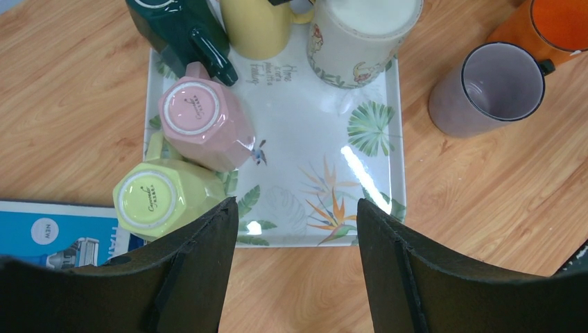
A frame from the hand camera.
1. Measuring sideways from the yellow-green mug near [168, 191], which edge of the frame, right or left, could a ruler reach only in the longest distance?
right
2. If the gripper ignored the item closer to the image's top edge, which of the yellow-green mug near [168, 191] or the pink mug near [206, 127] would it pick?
the yellow-green mug
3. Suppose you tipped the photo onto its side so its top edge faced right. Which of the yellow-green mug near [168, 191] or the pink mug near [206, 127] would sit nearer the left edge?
the yellow-green mug
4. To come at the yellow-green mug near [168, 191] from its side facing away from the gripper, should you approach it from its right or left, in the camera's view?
left
